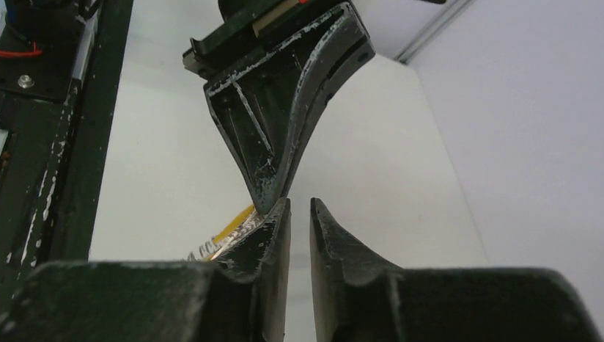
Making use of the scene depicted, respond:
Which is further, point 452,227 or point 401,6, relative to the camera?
point 401,6

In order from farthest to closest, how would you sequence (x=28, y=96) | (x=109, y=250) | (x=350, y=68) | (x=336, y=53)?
1. (x=28, y=96)
2. (x=109, y=250)
3. (x=350, y=68)
4. (x=336, y=53)

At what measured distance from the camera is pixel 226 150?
1.487ft

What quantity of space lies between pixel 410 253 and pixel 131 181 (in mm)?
444

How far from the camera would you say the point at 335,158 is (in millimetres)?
560

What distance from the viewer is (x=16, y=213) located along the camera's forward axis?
11.85 inches

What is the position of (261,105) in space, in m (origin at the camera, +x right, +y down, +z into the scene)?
(-0.025, -0.040, 0.192)

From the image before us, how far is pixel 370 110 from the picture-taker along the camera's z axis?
2.235ft

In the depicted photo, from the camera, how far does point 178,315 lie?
30 millimetres

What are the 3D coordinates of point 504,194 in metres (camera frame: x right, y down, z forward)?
(0.414, 0.047, 0.637)

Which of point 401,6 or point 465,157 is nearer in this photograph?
point 465,157

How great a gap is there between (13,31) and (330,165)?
1.475 feet

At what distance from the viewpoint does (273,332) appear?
0.071 meters

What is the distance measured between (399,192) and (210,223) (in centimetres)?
36.9

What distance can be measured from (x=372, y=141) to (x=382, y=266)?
579 mm

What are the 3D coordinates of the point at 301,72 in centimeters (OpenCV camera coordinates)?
(0.0, -5.5, 17.6)

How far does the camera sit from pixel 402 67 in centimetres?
84.9

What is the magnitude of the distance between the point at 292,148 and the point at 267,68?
49 millimetres

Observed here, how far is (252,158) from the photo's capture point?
19.3 centimetres

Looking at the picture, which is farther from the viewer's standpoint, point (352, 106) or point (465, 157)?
point (465, 157)

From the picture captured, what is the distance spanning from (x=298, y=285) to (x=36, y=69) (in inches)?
16.08

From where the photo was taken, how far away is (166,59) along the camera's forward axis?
47.3 centimetres

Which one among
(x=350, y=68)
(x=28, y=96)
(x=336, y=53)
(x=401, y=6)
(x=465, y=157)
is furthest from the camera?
(x=401, y=6)
